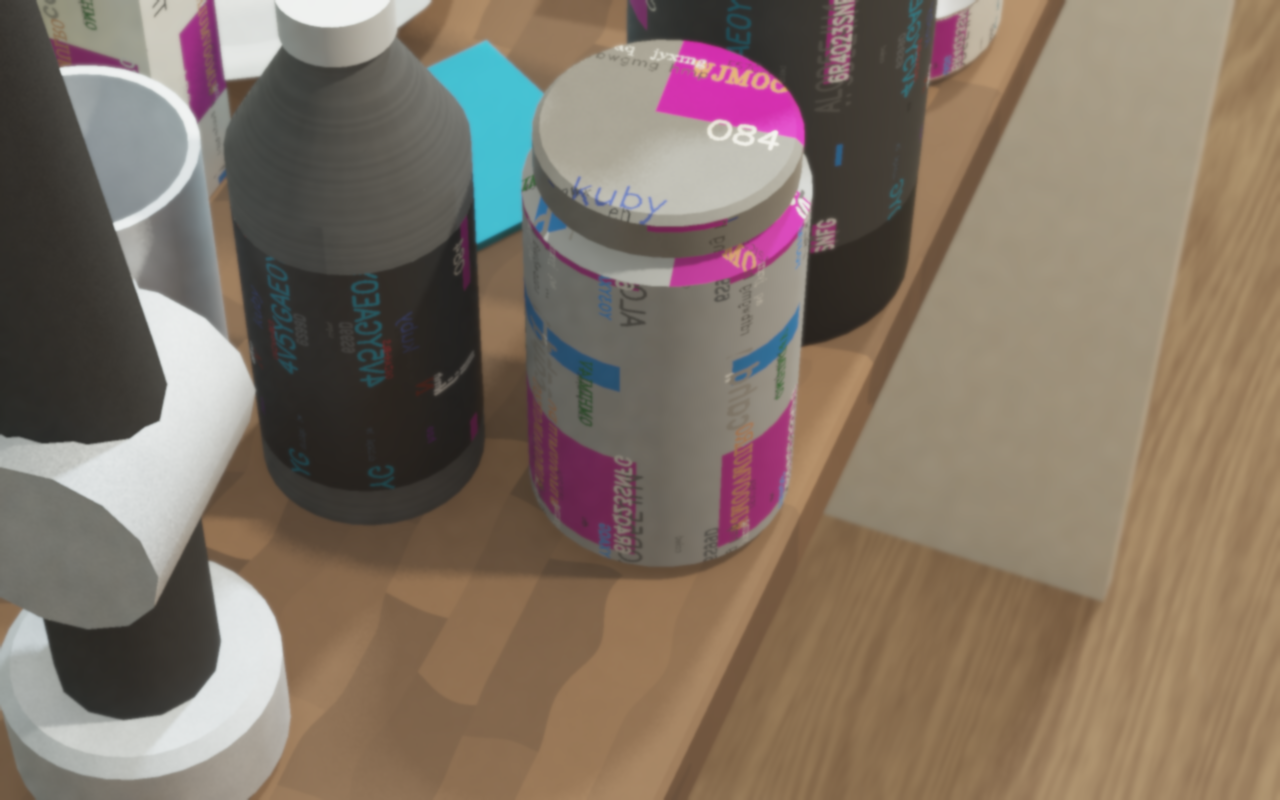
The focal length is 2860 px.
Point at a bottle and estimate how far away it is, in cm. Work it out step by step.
Position in the image: (358, 267)
Endpoints: (238, 267), (476, 254)
Span in pixels = √((476 − 238)² + (267 − 254)²) = 238 px
Physical span ≈ 6.3 cm
Depth = focal length × physical span ÷ span in pixels = 2860 × 6.3 ÷ 238 = 75.7 cm
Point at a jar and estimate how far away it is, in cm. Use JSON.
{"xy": [664, 300], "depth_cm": 71.3}
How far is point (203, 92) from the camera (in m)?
0.869
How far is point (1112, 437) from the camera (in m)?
1.732
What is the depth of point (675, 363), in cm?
73.0
